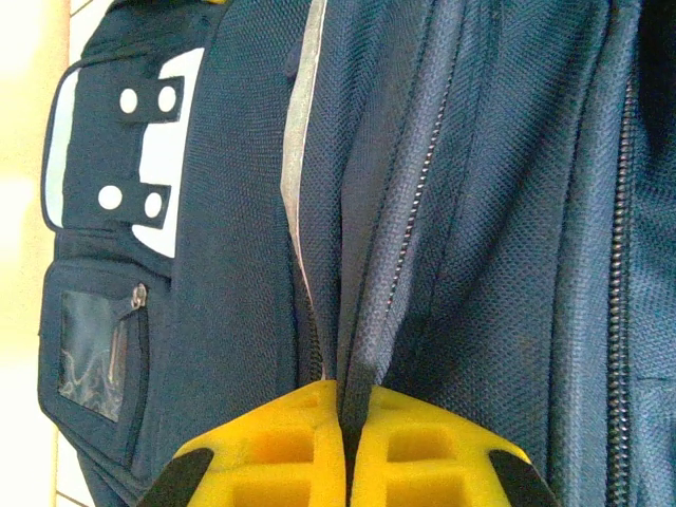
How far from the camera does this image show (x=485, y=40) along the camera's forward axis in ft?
0.329

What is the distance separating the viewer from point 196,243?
0.582 ft

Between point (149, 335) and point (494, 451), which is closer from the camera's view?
point (494, 451)

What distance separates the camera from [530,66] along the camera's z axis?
10.0cm

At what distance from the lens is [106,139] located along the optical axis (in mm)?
264

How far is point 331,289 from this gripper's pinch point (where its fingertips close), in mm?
30

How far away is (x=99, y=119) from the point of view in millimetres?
267

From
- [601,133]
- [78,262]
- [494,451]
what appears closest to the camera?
[494,451]

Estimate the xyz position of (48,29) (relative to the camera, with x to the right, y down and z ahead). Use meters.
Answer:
(-0.325, -0.256, 0.467)

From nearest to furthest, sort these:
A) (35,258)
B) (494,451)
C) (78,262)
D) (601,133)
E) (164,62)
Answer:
(494,451) < (601,133) < (164,62) < (78,262) < (35,258)

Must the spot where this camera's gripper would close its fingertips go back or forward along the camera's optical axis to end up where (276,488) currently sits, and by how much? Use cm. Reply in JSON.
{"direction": "back", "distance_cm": 3.5}

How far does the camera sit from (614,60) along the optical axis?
91 mm

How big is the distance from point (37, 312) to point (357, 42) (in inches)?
18.63

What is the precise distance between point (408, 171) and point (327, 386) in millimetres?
48

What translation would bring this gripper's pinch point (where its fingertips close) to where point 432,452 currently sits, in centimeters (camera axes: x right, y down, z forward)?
(1.5, 0.0, -2.2)

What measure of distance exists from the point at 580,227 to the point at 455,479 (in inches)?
2.34

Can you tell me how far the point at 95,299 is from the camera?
277mm

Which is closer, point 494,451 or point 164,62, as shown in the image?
point 494,451

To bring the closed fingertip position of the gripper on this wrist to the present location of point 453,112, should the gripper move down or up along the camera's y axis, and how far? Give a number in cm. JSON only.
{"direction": "up", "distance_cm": 6.7}

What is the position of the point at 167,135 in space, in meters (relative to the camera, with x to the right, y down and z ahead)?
(-0.095, -0.067, 0.233)

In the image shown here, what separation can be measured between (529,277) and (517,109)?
4.1cm

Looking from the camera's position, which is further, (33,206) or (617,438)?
(33,206)

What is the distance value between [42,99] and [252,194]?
44.4 centimetres

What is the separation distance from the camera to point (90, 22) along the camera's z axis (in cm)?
42.8

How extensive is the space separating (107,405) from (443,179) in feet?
0.877

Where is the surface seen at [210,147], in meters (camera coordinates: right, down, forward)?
(-0.053, -0.046, 0.176)

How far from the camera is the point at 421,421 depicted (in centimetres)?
7.3
